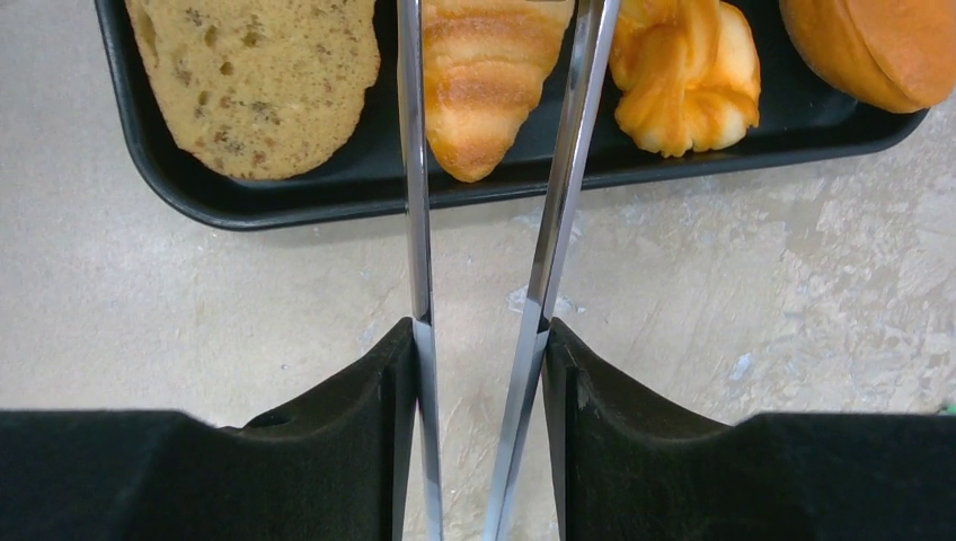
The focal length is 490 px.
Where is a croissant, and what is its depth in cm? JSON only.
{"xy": [685, 62], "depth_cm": 19.8}
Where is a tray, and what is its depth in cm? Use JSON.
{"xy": [817, 124], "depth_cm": 23.7}
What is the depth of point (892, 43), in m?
0.196
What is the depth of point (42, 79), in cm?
18.0
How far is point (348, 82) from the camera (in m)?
0.168
